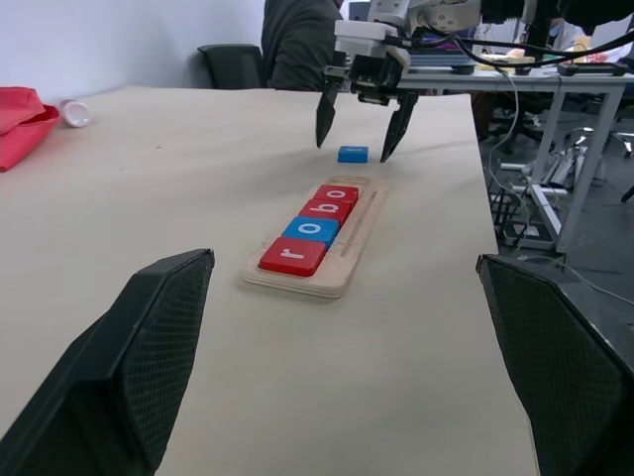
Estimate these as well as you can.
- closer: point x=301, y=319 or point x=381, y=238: Point x=301, y=319
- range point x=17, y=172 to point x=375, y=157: 379 mm
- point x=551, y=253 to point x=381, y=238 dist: 1625 mm
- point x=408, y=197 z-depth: 311 mm
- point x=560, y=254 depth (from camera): 1571 mm
